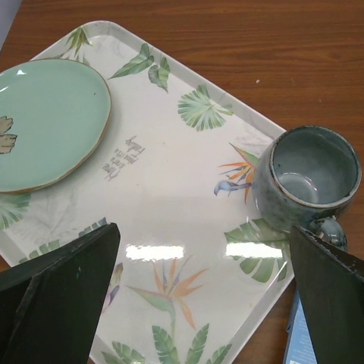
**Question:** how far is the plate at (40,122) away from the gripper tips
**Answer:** 33.2 cm.

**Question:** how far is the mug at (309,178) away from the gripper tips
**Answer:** 21.1 cm.

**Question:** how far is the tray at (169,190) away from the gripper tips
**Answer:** 19.7 cm.

